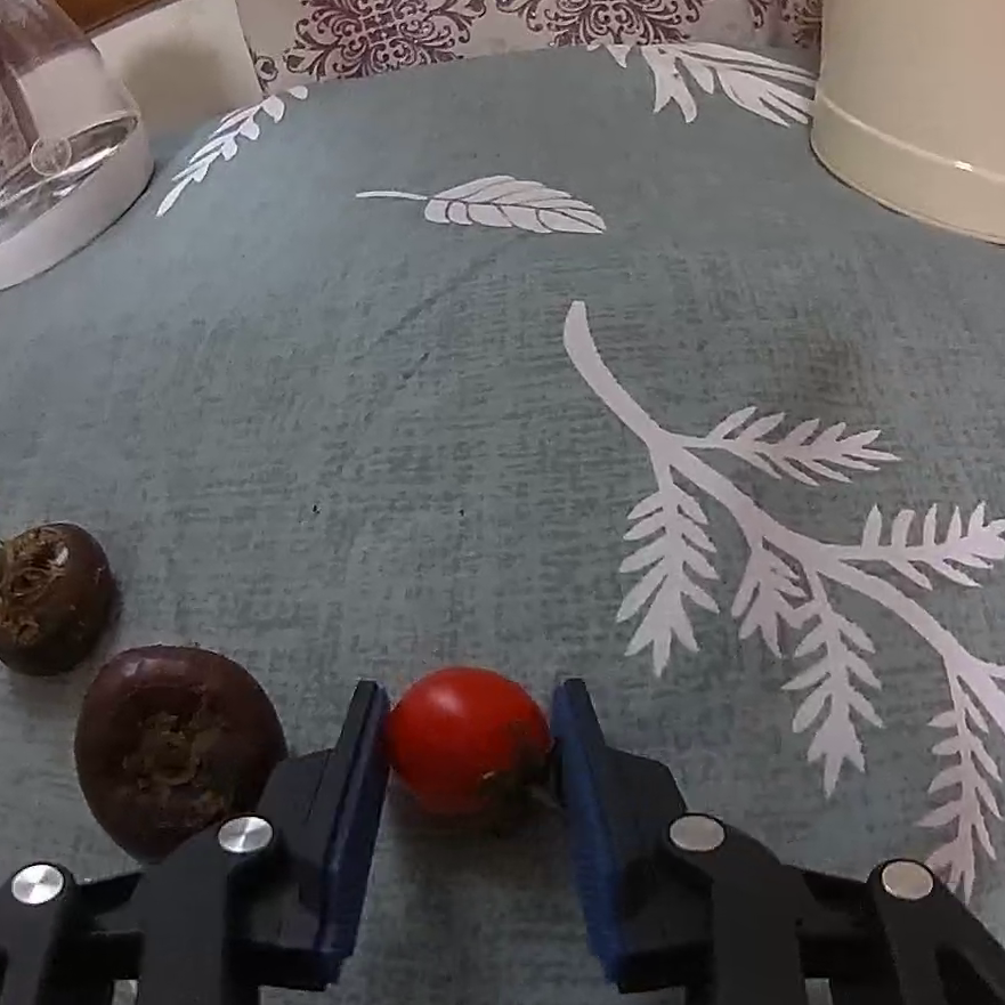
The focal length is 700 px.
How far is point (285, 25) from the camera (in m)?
0.371
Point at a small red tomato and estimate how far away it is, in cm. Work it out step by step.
Location: (467, 735)
Opposite edges: (400, 776), (529, 696)
Span in the image = √((529 − 400)² + (776 − 696)²) = 152 px
Actual span ≈ 2.5 cm
Depth = focal length × actual span ÷ span in the image = 700 × 2.5 ÷ 152 = 11.5 cm
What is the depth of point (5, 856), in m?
0.127
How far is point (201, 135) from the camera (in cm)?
38.8
